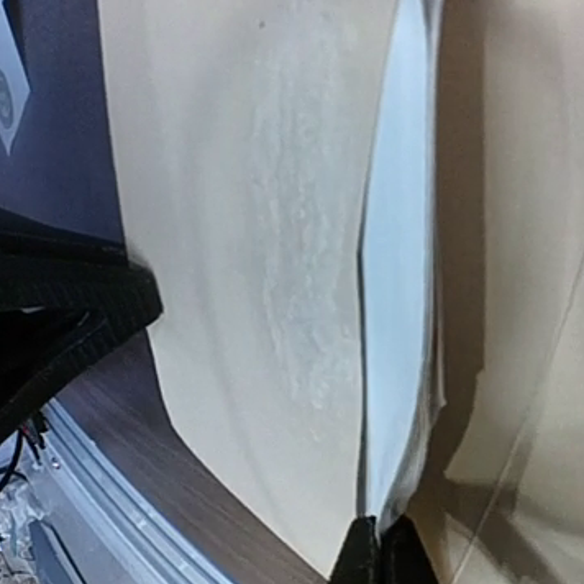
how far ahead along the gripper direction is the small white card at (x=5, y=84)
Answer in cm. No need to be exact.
17 centimeters along the approach axis.
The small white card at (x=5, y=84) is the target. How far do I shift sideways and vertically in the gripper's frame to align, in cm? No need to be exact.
It's 18 centimeters to the left and 7 centimeters up.
